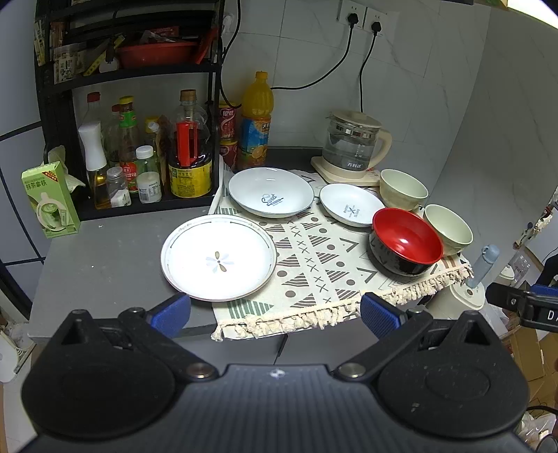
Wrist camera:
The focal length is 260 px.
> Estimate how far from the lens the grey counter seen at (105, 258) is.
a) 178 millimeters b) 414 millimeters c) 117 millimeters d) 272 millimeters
b) 414 millimeters
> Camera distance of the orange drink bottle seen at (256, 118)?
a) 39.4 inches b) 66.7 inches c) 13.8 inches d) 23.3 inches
d) 23.3 inches
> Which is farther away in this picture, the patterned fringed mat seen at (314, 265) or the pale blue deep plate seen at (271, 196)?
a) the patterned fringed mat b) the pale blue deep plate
b) the pale blue deep plate
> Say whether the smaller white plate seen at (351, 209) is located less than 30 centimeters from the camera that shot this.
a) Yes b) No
b) No
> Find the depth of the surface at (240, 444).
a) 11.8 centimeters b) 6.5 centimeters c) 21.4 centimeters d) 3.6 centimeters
d) 3.6 centimeters
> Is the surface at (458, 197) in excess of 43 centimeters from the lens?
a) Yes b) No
a) Yes
